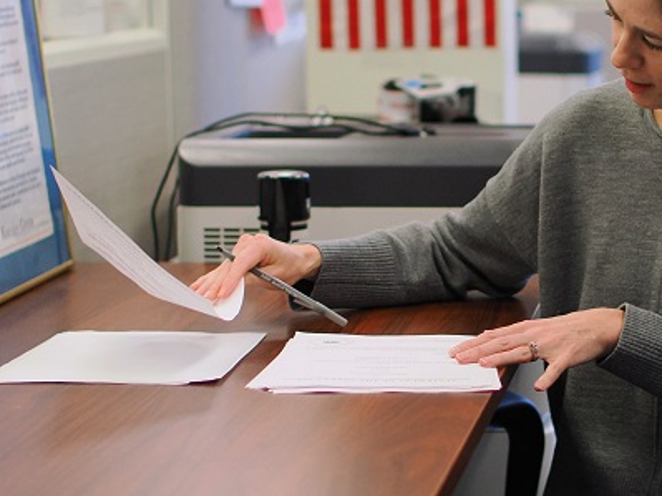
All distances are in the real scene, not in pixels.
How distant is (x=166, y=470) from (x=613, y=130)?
2.23 ft

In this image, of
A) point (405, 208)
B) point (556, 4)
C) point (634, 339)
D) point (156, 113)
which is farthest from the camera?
point (556, 4)

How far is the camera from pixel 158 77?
2373 mm

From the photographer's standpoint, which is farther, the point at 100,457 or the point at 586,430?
the point at 586,430

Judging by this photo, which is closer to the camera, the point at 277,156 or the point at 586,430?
the point at 586,430

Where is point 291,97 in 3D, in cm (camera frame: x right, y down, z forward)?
(-8, -32, 320)

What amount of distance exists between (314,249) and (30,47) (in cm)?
45

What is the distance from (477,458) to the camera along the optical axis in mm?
1921

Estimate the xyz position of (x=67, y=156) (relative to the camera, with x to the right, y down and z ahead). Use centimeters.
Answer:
(-35, -12, 202)

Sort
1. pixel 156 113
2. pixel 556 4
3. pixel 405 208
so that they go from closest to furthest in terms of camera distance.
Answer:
1. pixel 405 208
2. pixel 156 113
3. pixel 556 4

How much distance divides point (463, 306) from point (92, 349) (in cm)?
43

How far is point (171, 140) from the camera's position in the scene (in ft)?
8.01

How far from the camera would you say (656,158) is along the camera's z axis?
153 centimetres

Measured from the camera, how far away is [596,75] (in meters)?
3.93

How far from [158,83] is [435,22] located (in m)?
0.70

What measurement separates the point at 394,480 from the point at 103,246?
479mm

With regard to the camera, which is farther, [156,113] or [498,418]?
[156,113]

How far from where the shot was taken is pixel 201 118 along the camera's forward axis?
8.44 ft

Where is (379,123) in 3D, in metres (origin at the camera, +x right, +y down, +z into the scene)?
(0.07, -0.18, 2.12)

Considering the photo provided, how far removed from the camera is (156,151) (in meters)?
2.36

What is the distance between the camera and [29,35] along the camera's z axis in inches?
71.0

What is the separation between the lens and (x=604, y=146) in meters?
1.58

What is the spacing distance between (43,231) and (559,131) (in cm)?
64
